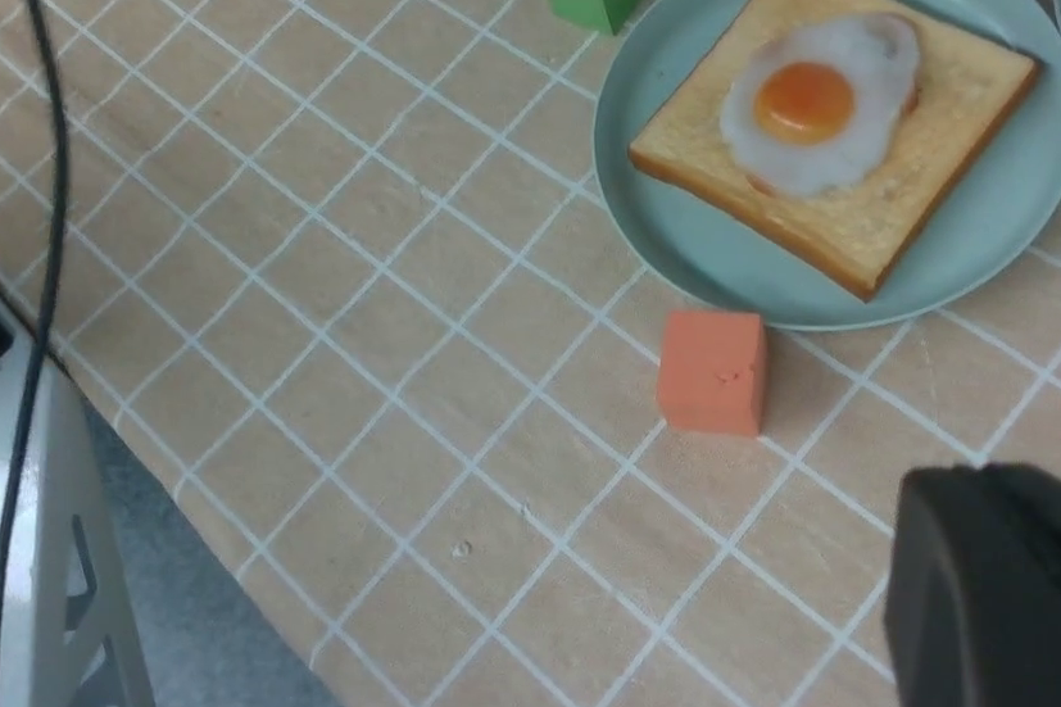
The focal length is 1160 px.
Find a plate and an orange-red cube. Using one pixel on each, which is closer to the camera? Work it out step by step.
Plate: at (713, 258), depth: about 47.1 cm
Orange-red cube: at (713, 352), depth: about 41.9 cm
Comparison: 41.9 < 47.1
Closer: orange-red cube
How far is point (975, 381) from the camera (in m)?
0.42
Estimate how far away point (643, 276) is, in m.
0.48
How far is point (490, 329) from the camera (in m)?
0.48
